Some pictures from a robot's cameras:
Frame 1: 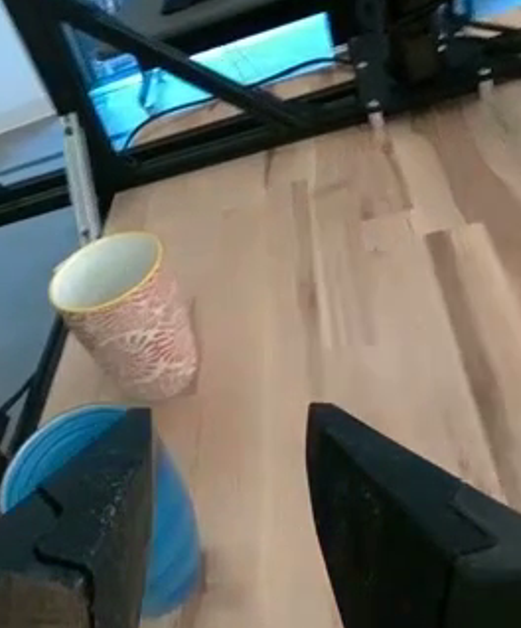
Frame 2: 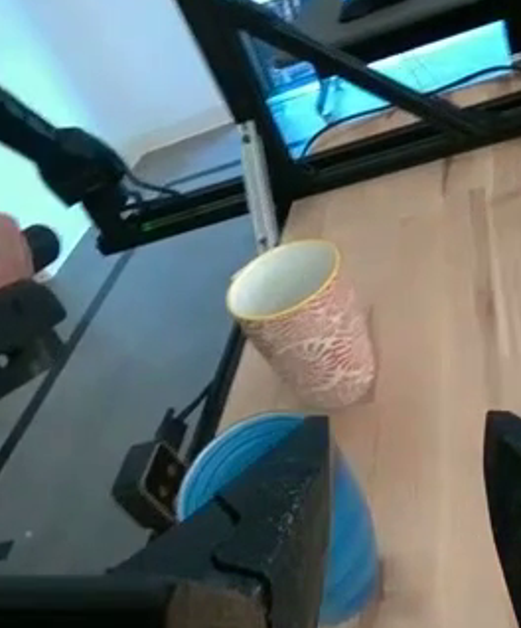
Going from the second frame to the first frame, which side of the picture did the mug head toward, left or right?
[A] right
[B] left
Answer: B
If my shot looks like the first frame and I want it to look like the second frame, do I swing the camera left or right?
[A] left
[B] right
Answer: A
